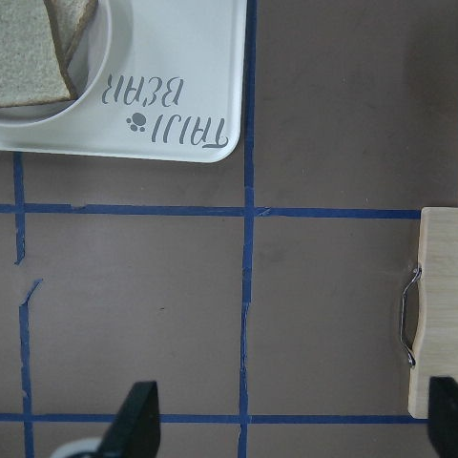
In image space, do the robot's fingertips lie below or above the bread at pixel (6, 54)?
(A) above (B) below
(B) below
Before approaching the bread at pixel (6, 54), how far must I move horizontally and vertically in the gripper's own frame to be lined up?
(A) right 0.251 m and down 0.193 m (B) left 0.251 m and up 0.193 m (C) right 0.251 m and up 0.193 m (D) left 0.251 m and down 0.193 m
(B) left 0.251 m and up 0.193 m
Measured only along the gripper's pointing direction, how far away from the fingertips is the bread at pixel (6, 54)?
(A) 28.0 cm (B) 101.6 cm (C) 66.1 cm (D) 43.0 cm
(A) 28.0 cm
